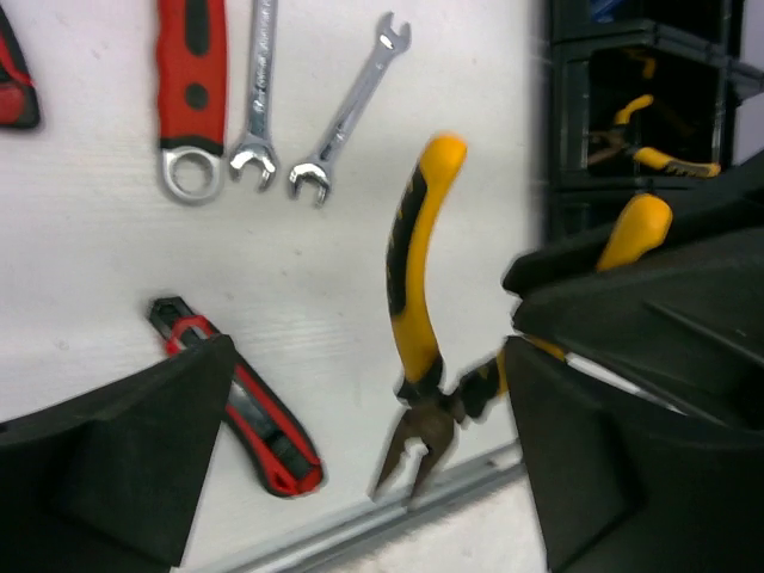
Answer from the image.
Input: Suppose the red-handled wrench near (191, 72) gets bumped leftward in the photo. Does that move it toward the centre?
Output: no
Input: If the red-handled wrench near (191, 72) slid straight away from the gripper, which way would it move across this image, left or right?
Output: left
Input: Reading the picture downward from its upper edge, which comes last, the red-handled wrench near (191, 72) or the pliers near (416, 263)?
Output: the pliers
